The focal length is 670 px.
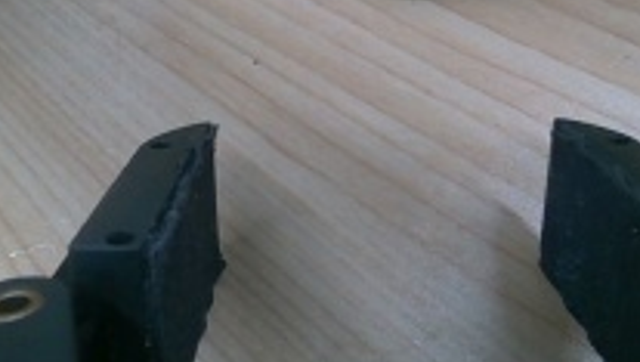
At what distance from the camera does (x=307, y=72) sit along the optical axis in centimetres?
12.7

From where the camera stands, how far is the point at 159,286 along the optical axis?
62 mm

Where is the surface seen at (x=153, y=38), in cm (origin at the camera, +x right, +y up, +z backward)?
(-3.3, 2.8, -13.1)

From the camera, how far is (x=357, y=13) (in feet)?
0.438

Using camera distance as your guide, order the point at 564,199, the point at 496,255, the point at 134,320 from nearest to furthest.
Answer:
1. the point at 134,320
2. the point at 564,199
3. the point at 496,255

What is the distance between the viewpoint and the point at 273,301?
108 millimetres

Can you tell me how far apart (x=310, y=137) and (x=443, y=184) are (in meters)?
0.025

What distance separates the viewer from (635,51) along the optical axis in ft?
0.422

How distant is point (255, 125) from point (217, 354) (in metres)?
0.041

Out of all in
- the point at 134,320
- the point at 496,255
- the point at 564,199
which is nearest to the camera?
the point at 134,320

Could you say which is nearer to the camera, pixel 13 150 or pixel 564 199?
pixel 564 199

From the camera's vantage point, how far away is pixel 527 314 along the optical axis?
0.350 ft

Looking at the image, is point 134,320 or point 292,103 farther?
point 292,103

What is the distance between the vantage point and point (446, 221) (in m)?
0.114

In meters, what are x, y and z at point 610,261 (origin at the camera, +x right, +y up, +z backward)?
(0.033, -0.009, -0.078)

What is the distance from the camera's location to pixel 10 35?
0.132 meters

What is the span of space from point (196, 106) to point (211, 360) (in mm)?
46

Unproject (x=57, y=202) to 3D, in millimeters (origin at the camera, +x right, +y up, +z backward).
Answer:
(-45, -4, -116)

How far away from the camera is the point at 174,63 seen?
12.9 centimetres

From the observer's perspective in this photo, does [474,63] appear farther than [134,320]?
Yes

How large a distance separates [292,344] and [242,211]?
2.4 centimetres

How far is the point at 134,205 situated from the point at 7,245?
0.183 feet
